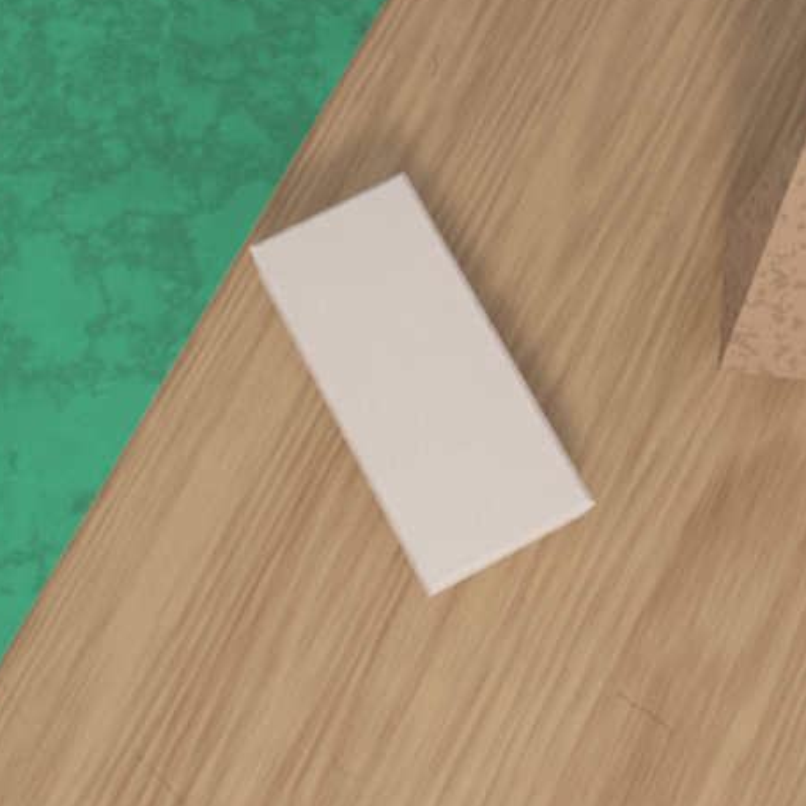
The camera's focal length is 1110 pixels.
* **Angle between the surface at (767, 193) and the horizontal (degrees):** 90
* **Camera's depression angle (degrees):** 77
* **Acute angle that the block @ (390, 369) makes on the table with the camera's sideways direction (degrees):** 62
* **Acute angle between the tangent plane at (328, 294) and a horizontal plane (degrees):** 0
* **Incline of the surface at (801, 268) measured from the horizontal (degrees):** 61
